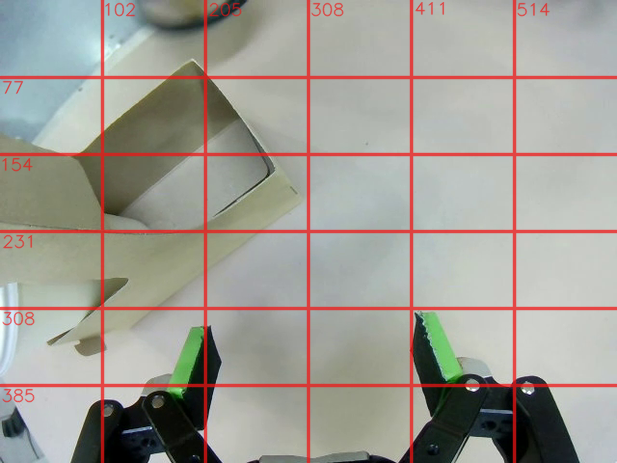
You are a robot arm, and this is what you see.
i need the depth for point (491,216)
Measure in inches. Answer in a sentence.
Looking through the camera, point (491,216) is about 8.9 inches away.
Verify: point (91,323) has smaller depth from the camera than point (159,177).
yes
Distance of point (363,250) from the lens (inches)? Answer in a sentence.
The camera sees point (363,250) at a depth of 9.3 inches.
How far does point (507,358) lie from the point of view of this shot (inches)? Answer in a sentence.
Point (507,358) is at a depth of 8.5 inches.
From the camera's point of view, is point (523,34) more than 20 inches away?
no
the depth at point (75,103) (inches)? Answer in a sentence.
The distance from the camera to point (75,103) is 11.3 inches.
